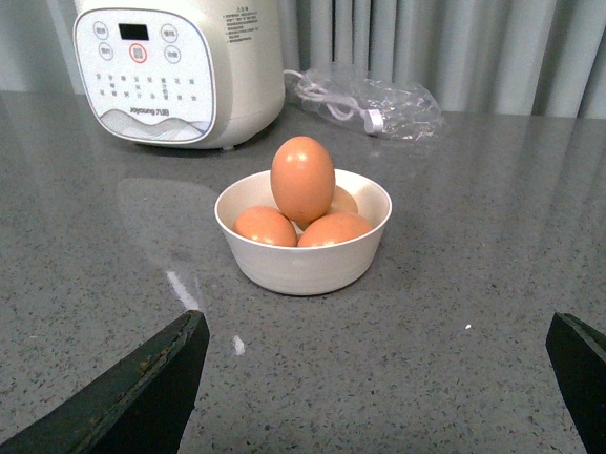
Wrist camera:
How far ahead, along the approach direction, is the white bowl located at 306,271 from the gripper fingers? 13.1 cm
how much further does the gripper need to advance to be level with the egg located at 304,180 17.0 cm
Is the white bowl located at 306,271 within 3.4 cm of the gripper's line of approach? No
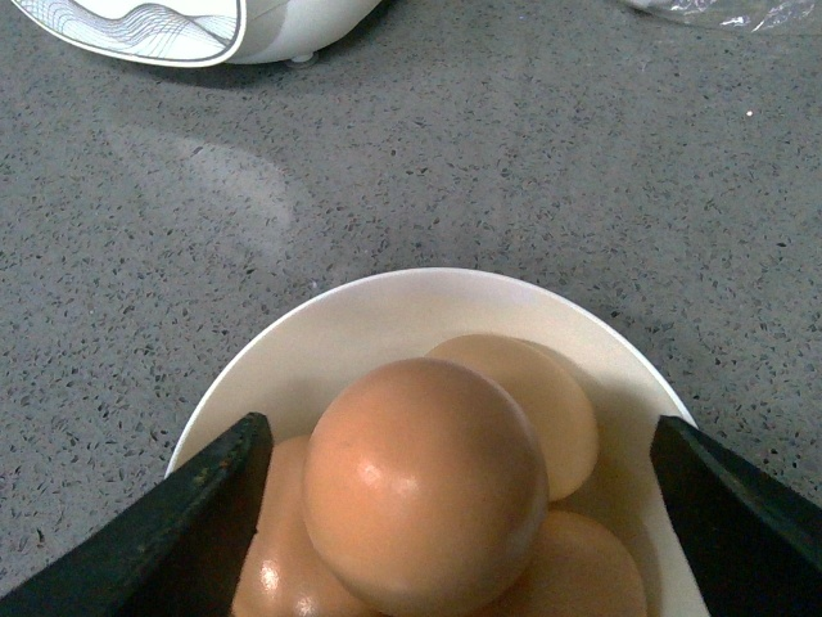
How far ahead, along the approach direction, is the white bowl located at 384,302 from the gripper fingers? 4.5 cm
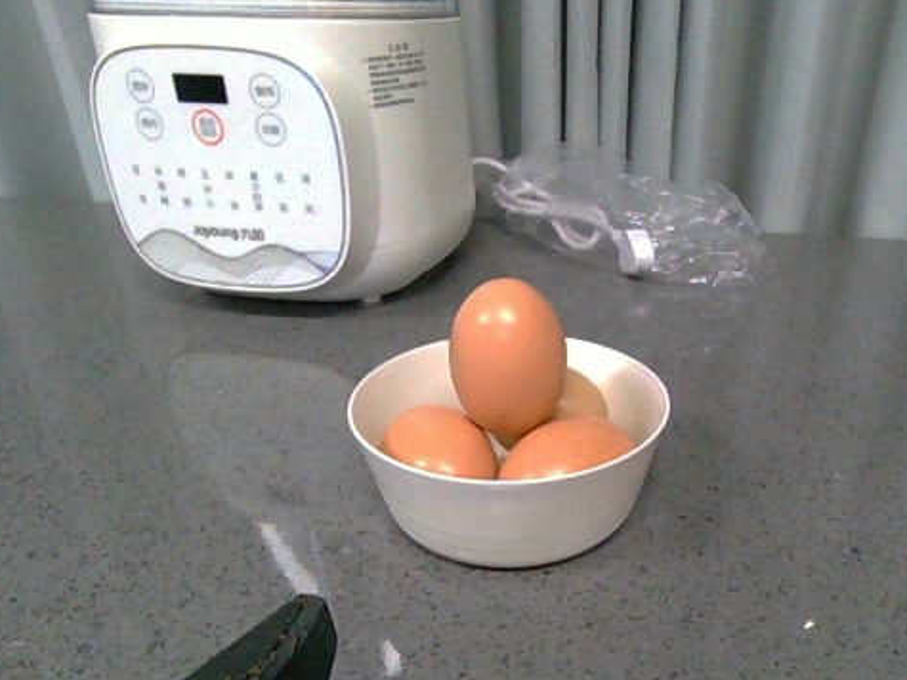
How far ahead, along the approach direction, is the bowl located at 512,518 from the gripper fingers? 12.9 cm
